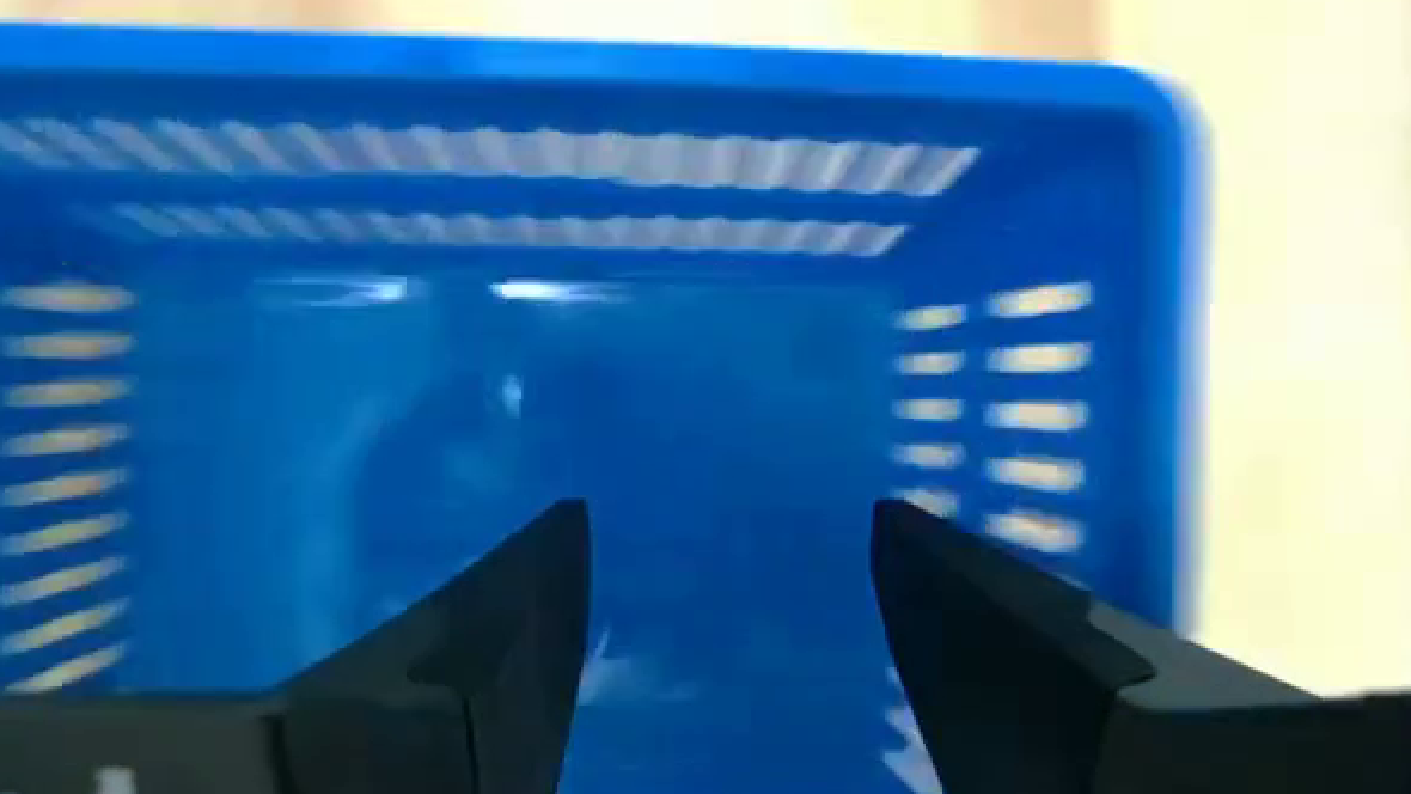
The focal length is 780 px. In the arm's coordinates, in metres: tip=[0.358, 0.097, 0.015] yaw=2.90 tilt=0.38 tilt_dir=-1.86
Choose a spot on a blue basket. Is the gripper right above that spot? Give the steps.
Blue basket: pixel (364, 290)
Spot straight below the gripper: (733, 508)
Error right in the image ≈ -0.061 m
Error up in the image ≈ 0.037 m
Image right, in the arm's axes = (cos(yaw), sin(yaw)) = (cos(2.90), sin(2.90)) = (-0.971, 0.239)
Image up, in the arm's axes = (-sin(yaw), cos(yaw)) = (-0.239, -0.971)
Move = error right × image right + error up × image up = -0.061 × (-0.971, 0.239) + 0.037 × (-0.239, -0.971) = (0.050, -0.051) m
Goal = tip + move = (0.358, 0.097) + (0.050, -0.051) = (0.408, 0.046) m
Length of the move = √(0.050² + (-0.051)²) = 0.071 m
Lined up (within 0.02 m)? 0.071 ≥ 0.02, so no
